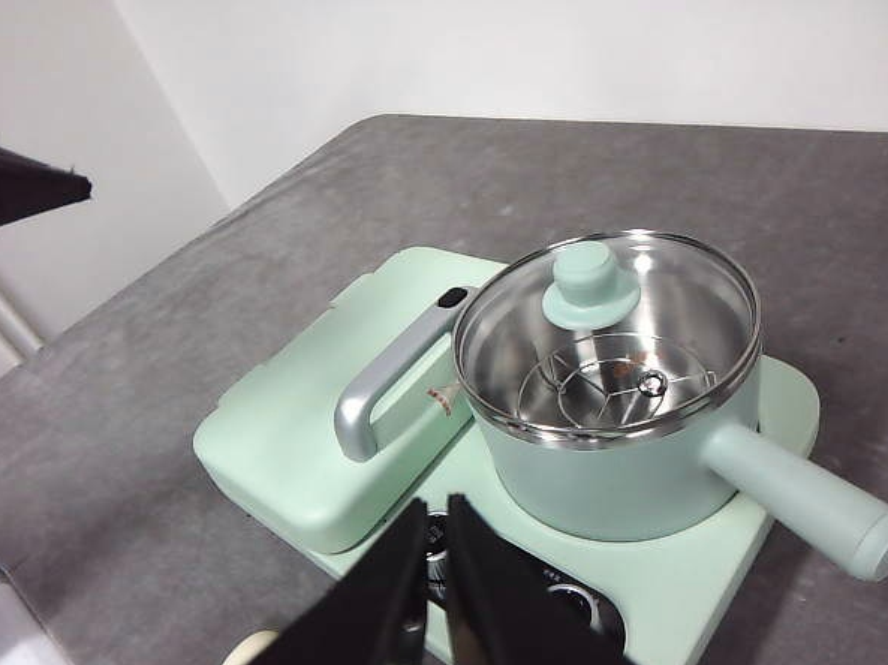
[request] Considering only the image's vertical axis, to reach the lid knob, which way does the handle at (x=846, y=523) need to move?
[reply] Up.
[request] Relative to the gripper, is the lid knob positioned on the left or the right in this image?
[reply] Right.
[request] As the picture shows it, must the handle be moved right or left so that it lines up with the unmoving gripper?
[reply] Left.
